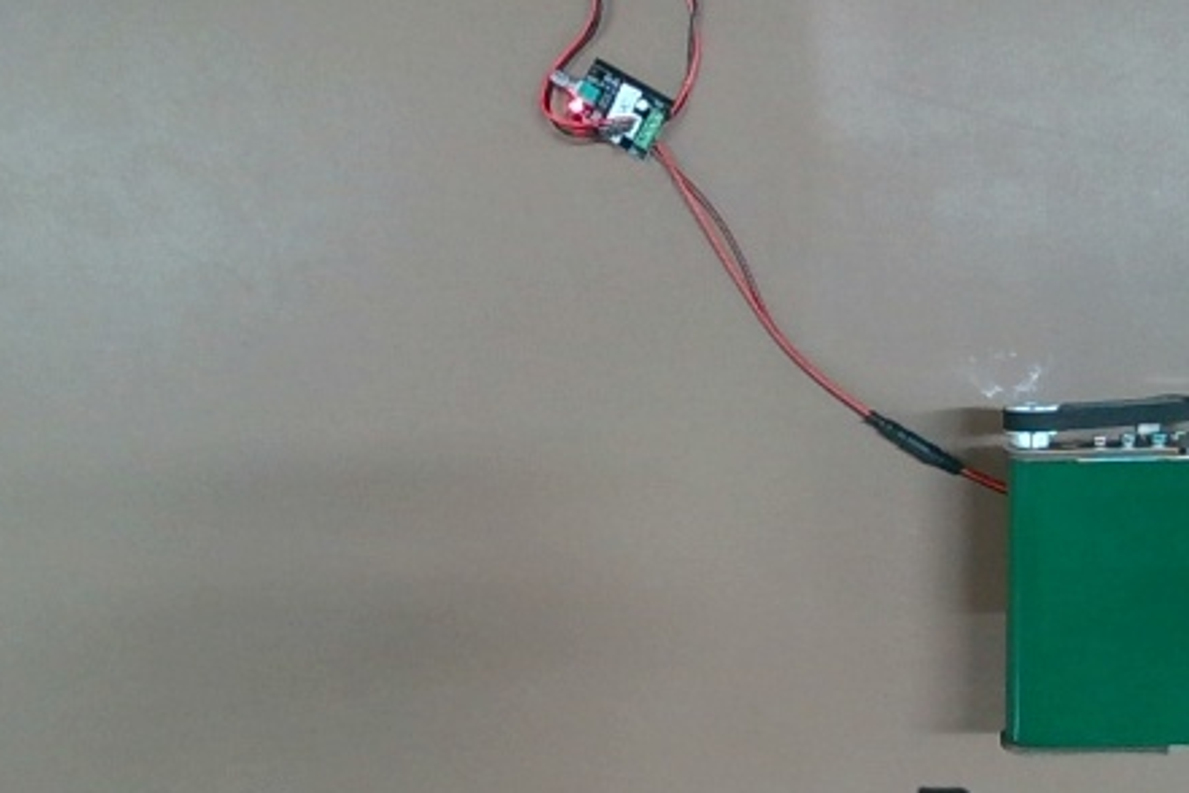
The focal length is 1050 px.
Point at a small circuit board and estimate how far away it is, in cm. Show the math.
Location: (626, 106)
Endpoints: (580, 84), (659, 132)
Apparent size = √((659 − 580)² + (132 − 84)²) = 92 px
Real size ≈ 4.9 cm
Distance = focal length × real size / apparent size = 1050 × 4.9 / 92 = 55.9 cm
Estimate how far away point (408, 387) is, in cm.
59.7
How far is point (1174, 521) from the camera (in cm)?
51.3
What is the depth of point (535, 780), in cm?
62.5
